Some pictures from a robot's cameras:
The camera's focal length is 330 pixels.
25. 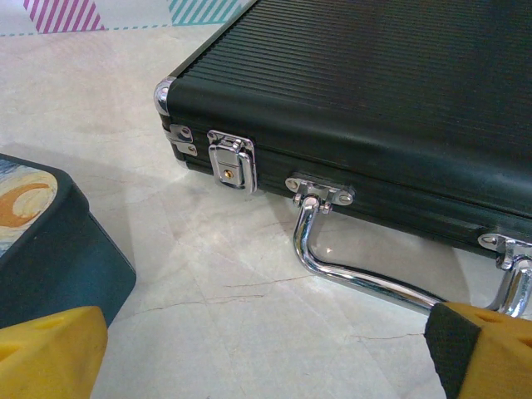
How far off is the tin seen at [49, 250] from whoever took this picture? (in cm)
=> 11.5 cm
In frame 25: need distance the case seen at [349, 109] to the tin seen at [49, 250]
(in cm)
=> 13.5 cm
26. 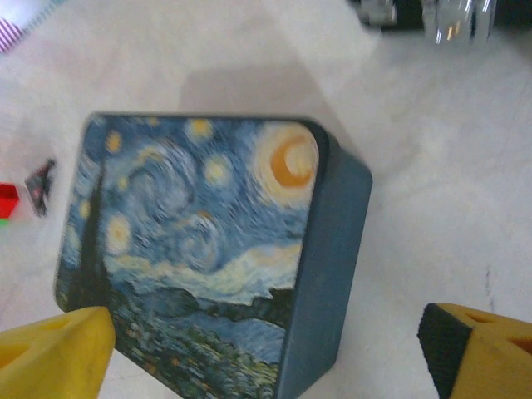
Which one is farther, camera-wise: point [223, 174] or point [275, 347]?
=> point [223, 174]
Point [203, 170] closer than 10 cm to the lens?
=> no
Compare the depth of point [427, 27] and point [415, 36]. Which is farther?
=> point [415, 36]
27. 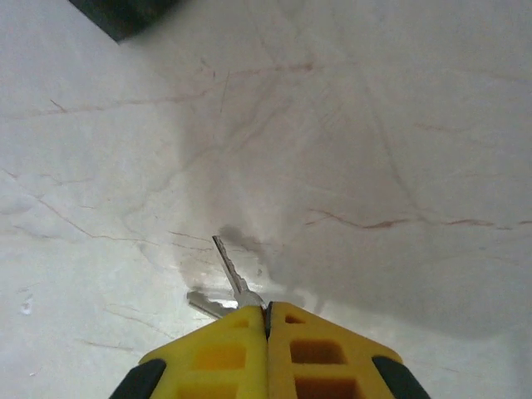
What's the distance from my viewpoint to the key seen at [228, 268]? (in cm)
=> 11.7 cm
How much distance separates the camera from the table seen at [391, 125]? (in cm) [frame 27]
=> 9.6 cm
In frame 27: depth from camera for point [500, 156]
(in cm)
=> 9.0 cm
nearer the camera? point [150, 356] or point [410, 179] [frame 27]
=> point [150, 356]
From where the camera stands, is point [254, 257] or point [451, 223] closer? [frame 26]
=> point [254, 257]
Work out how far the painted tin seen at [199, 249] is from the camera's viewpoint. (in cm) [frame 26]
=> 14.7 cm
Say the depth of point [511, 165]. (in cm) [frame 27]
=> 8.9 cm
